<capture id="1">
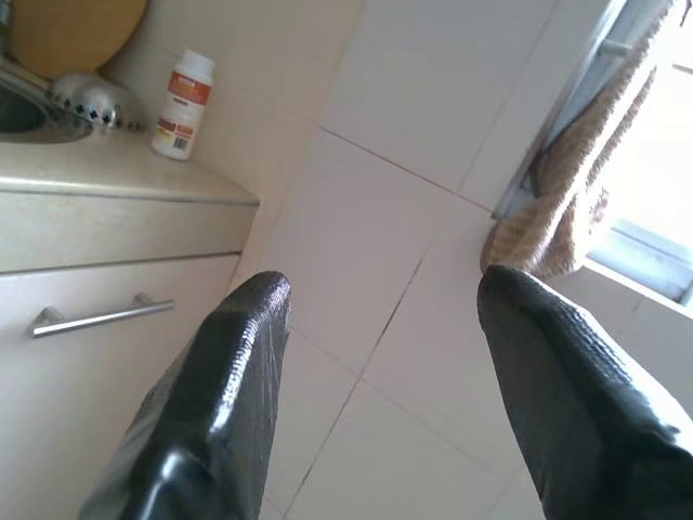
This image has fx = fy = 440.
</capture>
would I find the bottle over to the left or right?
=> left
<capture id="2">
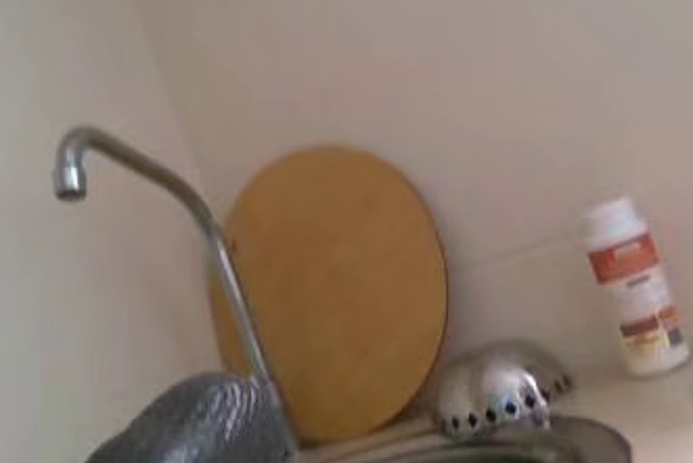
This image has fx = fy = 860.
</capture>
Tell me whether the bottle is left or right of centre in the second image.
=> right
